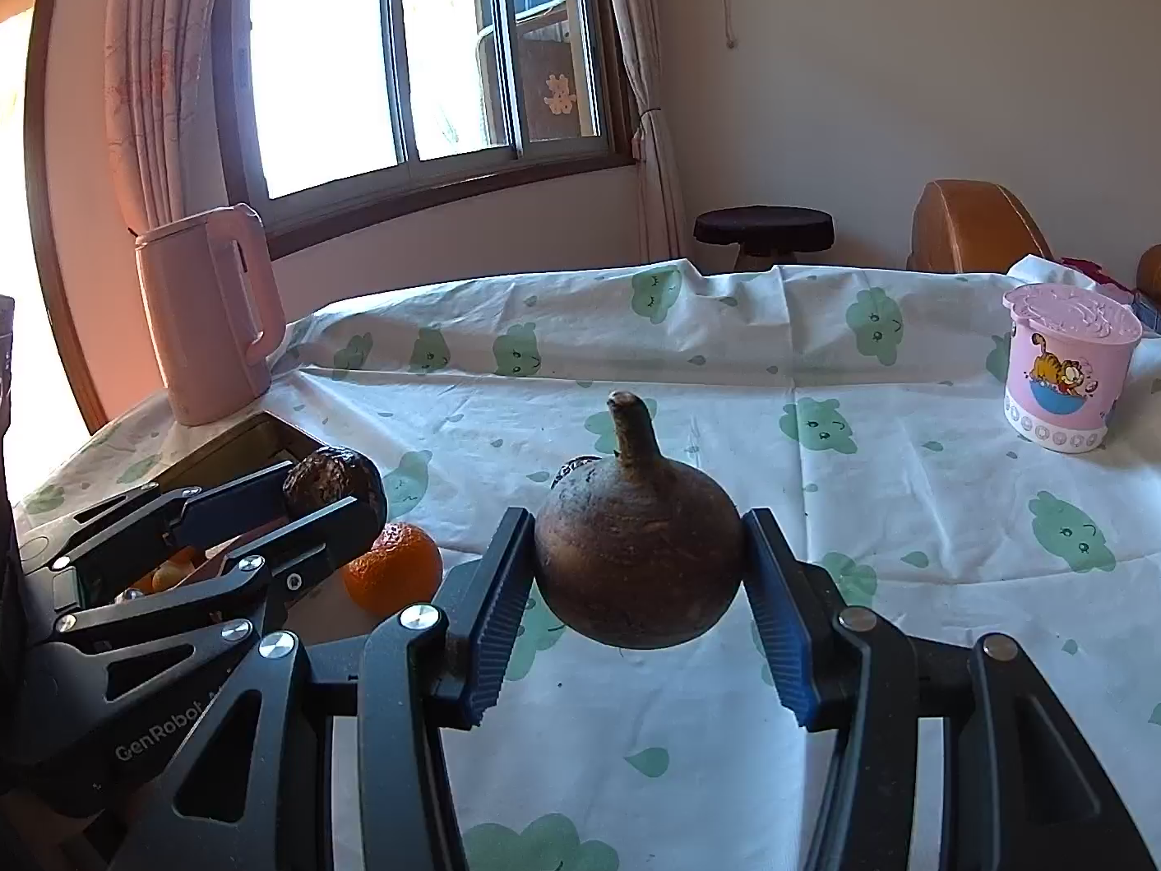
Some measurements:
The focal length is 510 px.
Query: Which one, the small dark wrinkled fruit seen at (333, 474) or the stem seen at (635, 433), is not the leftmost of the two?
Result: the stem
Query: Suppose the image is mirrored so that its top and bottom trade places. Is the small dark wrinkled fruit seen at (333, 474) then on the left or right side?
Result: left
